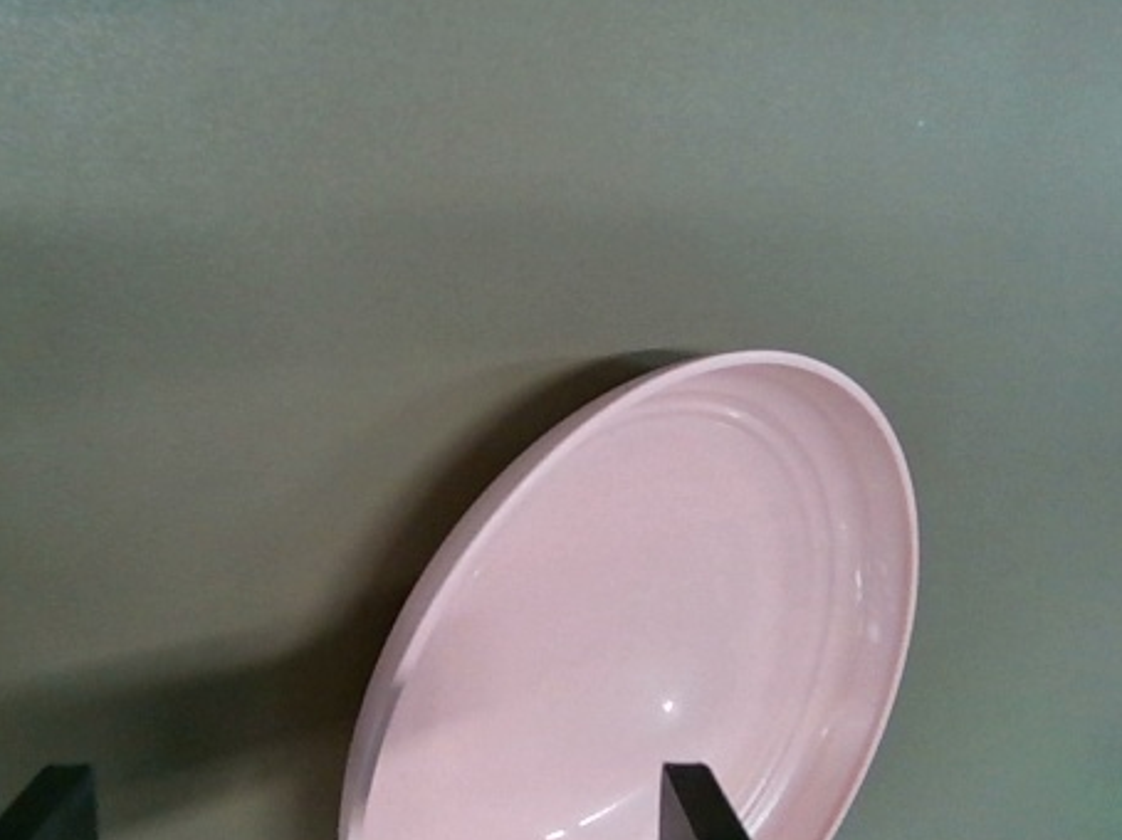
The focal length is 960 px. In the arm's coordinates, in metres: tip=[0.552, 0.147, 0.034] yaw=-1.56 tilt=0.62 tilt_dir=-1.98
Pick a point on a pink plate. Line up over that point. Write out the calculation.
Pink plate: at (683, 584)
Going straight down, the gripper lands at: (278, 671)
Offset right in the image ≈ 0.119 m
Offset up in the image ≈ -0.016 m (measured in the arm's xy plane; from this camera angle, the point appears above the landing spot)
Image right, in the arm's axes = (cos(yaw), sin(yaw)) = (cos(-1.56), sin(-1.56)) = (0.011, -1.000)
Image up, in the arm's axes = (-sin(yaw), cos(yaw)) = (1.000, 0.011)
Move = offset right * image right + offset up * image up = 0.119 * (0.011, -1.000) + (-0.016) * (1.000, 0.011) = (-0.015, -0.119) m
Target = tip + move = (0.552, 0.147) + (-0.015, -0.119) = (0.537, 0.028) m
Length of the move = sqrt((-0.015)^2 + (-0.119)^2) = 0.120 m
Already lined up (within 0.02 m)? 0.120 >= 0.02, so no
